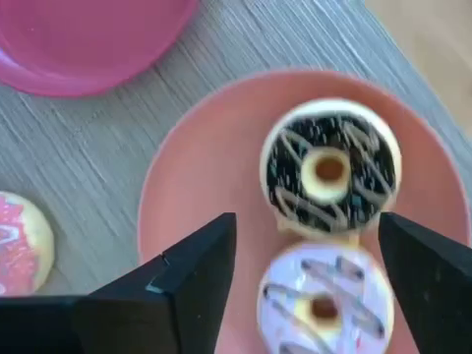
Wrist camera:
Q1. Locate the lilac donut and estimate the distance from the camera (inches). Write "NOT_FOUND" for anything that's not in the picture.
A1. (x=324, y=305), 7 inches

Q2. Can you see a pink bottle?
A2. no

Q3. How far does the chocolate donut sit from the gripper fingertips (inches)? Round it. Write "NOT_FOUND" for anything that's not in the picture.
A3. ~3 inches

